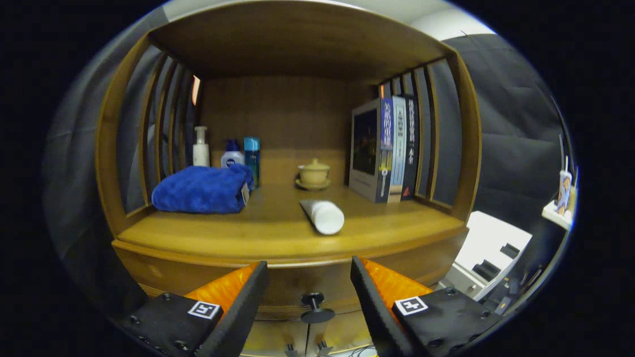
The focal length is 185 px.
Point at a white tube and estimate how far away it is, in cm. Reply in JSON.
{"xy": [323, 215], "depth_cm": 22.3}
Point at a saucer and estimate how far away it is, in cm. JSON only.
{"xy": [314, 187], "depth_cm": 45.5}
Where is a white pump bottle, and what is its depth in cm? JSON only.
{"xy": [201, 146], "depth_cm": 42.0}
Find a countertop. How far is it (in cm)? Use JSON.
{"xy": [280, 227], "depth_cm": 25.7}
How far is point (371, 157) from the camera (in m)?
0.38
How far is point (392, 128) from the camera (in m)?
0.33
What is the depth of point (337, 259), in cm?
17.7
